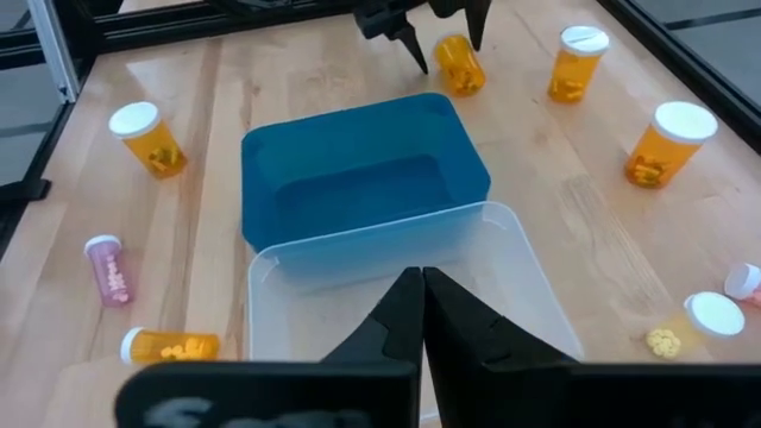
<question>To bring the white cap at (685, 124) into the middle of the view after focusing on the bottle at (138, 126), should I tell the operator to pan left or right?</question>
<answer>right</answer>
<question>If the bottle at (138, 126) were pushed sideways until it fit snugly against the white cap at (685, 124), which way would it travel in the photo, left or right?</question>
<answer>right</answer>
